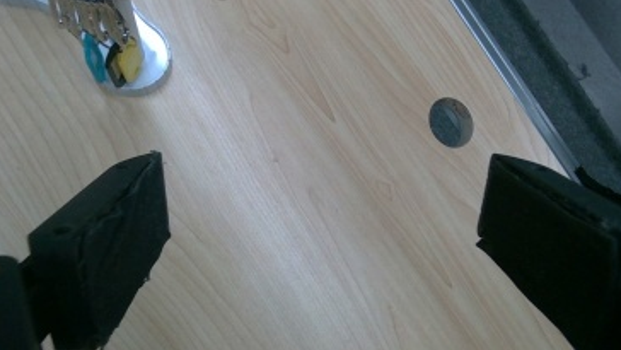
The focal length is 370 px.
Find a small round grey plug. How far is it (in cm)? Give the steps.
Location: (451, 122)
Edge pixels: (432, 104), (469, 140)
Apparent span = sqrt((469 - 432)^2 + (140 - 104)^2) = 52 px
Real span: about 5.0 cm
Distance = focal length * real span / apparent span = 370 * 5.0 / 52 = 35.6 cm
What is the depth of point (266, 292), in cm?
27.8
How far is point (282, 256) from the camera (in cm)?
28.6
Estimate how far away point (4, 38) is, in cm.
26.5
